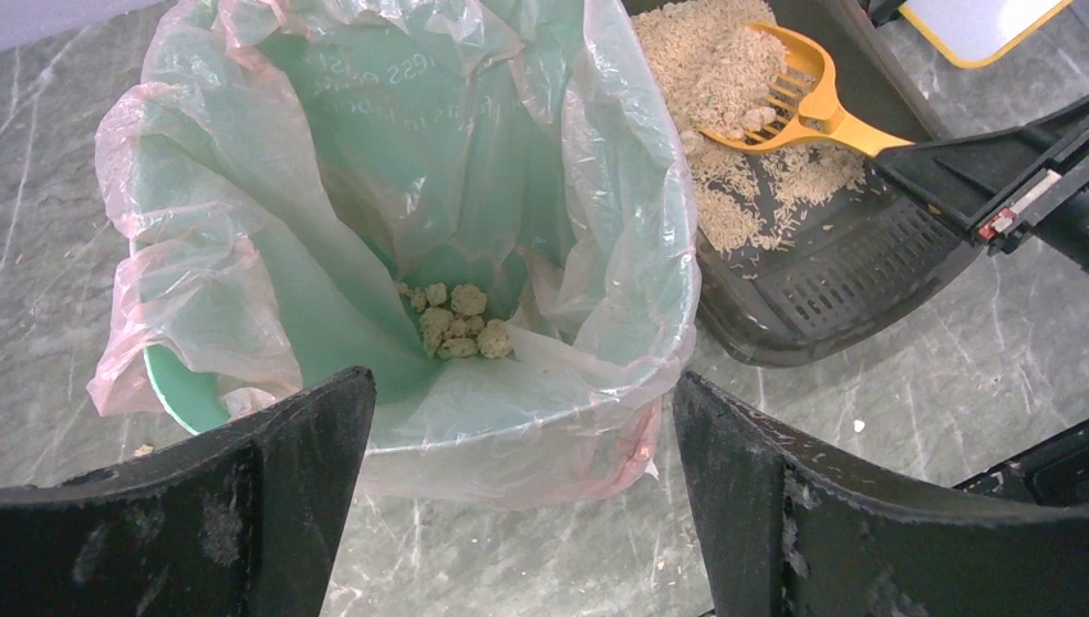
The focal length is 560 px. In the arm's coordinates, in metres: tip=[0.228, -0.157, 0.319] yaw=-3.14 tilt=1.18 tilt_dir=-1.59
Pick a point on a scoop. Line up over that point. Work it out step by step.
Scoop: at (814, 118)
Where the gripper would land: (518, 404)
Gap right in the image: about 0.215 m
Gap up in the image: about 0.235 m
Image right, in the arm's axes = (cos(yaw), sin(yaw)) = (cos(-3.14), sin(-3.14)) = (-1.000, -0.002)
Image up, in the arm's axes = (-sin(yaw), cos(yaw)) = (0.002, -1.000)
Move = gap right * image right + gap up * image up = 0.215 * (-1.000, -0.002) + 0.235 * (0.002, -1.000) = (-0.215, -0.235) m
Target = tip + move = (0.228, -0.157) + (-0.215, -0.235) = (0.013, -0.392) m
Length of the move = sqrt((-0.215)^2 + (-0.235)^2) = 0.319 m
Lined up before the move (within 0.02 m)? 0.319 >= 0.02, so no
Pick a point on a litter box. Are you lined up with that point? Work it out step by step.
Litter box: at (807, 298)
Where the gripper would land: (518, 404)
Gap right in the image: about 0.213 m
Gap up in the image: about 0.107 m
Image right, in the arm's axes = (cos(yaw), sin(yaw)) = (cos(-3.14), sin(-3.14)) = (-1.000, -0.002)
Image up, in the arm's axes = (-sin(yaw), cos(yaw)) = (0.002, -1.000)
Move = gap right * image right + gap up * image up = 0.213 * (-1.000, -0.002) + 0.107 * (0.002, -1.000) = (-0.213, -0.107) m
Target = tip + move = (0.228, -0.157) + (-0.213, -0.107) = (0.015, -0.264) m
Length of the move = sqrt((-0.213)^2 + (-0.107)^2) = 0.238 m
Lined up (within 0.02 m)? 0.238 >= 0.02, so no
